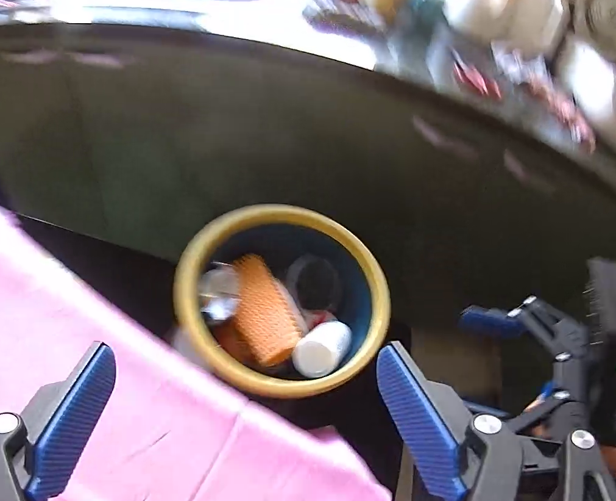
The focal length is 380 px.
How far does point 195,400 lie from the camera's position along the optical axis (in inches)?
10.58

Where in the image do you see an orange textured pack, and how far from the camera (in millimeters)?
[267,317], 445 millimeters

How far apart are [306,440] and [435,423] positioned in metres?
0.219

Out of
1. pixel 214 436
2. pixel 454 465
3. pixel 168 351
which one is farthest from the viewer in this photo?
pixel 168 351

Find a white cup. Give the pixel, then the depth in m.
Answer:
(322, 348), 0.407 m

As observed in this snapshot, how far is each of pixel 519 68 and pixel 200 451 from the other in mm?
883

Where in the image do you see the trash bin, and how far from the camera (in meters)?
[377,332], 0.395 meters

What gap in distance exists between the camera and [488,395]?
1100 millimetres

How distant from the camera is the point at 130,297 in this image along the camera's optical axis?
3.195 feet

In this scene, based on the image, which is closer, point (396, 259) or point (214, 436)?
point (214, 436)

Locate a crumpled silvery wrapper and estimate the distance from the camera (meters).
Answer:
[219,295], 0.439 meters

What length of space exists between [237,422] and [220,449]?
0.026 m

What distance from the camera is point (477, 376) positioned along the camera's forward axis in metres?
1.132

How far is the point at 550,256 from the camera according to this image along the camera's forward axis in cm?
77.8

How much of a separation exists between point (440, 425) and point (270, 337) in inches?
14.33

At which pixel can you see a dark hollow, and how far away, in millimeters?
(313, 280), 492 millimeters

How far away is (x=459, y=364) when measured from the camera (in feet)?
3.755

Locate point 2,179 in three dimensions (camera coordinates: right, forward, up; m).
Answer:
(-0.934, 0.863, 0.227)

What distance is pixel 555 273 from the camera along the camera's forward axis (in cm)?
81.2

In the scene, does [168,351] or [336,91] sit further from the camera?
[336,91]

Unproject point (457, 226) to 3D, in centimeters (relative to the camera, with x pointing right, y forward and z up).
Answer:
(32.9, 77.6, 5.1)

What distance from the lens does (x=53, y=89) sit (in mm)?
607
